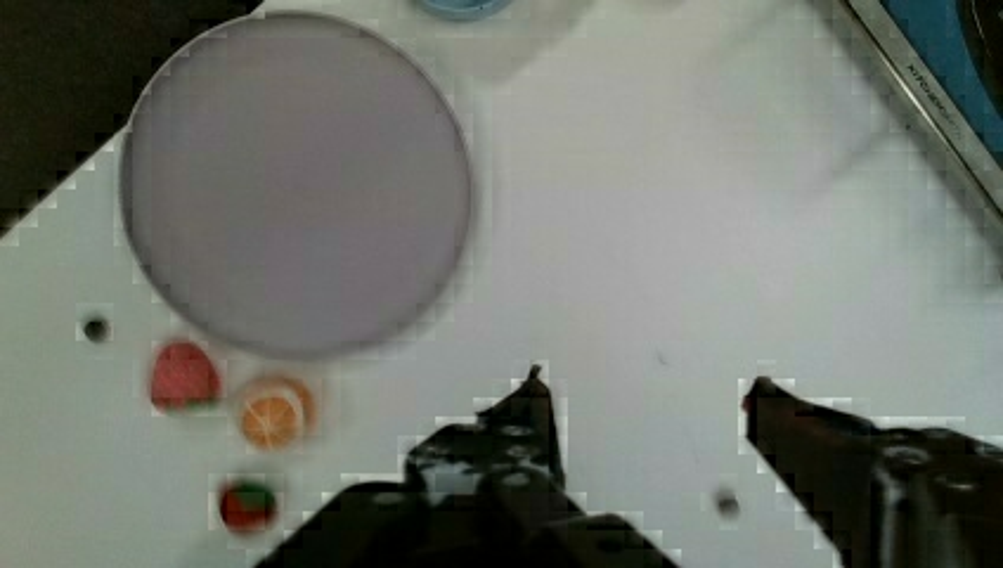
Operator: In standard image coordinates, is the x value of the lilac plate at x=296, y=178 greater than half the image width?
Robot: No.
Operator: If this photo were printed on thin paper and viewed from the back against a light, which side would the strawberry at x=185, y=375 be on, left or right?
Robot: Right.
